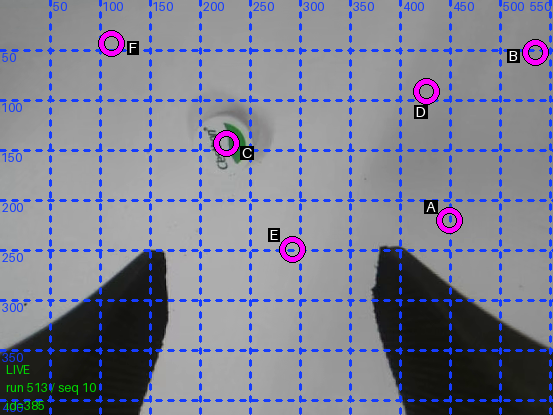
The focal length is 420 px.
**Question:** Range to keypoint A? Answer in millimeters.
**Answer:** 228

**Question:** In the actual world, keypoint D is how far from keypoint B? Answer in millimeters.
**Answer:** 55

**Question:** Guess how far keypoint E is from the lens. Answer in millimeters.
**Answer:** 230

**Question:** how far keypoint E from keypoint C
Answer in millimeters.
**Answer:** 69

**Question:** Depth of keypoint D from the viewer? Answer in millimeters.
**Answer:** 211

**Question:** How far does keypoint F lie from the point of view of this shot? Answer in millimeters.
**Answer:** 202

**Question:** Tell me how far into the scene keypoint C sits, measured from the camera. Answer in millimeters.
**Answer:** 205

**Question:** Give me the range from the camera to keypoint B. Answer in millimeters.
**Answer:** 208

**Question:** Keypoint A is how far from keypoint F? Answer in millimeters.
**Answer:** 192

